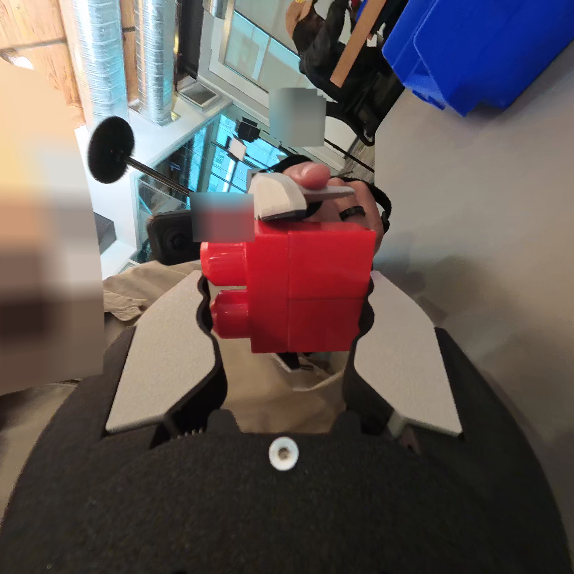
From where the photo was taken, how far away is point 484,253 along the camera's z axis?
16.6 centimetres

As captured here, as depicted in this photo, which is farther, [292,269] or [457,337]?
[457,337]

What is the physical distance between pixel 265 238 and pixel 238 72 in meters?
5.702

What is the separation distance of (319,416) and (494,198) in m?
0.319

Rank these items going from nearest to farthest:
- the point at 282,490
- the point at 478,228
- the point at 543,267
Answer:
1. the point at 282,490
2. the point at 543,267
3. the point at 478,228

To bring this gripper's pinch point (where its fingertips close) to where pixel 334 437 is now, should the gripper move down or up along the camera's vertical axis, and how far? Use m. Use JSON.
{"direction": "down", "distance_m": 0.042}

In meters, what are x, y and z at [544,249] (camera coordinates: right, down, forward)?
(0.142, -0.021, 0.133)

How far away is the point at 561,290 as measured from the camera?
0.386ft

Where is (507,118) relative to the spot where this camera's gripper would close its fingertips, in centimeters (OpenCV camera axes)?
(18.7, -13.4, 6.1)

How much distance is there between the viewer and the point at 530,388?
11.2 centimetres

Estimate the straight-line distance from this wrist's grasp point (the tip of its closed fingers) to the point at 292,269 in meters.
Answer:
0.038

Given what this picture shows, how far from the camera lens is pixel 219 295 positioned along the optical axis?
120 mm

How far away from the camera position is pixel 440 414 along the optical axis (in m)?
0.060

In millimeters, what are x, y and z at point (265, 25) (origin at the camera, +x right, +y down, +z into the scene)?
(-335, -4101, 3777)

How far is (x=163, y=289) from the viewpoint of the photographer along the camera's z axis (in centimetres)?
42.6

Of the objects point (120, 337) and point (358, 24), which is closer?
point (120, 337)

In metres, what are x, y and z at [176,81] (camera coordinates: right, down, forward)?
(-1.717, -3.199, 3.754)

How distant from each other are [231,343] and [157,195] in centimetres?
433.5

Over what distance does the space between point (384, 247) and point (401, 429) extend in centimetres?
26.7

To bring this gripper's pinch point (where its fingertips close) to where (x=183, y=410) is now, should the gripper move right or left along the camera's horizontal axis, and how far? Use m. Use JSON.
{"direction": "left", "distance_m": 0.026}

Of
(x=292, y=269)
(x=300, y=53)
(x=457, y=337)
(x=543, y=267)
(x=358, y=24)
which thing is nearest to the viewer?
(x=292, y=269)

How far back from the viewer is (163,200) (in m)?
4.009

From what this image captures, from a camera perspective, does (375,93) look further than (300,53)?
Yes

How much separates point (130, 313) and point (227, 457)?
0.393 metres

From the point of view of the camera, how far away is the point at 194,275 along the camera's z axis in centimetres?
11.5

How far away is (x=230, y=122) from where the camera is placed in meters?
4.678

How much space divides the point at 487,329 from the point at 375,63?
6.485 feet
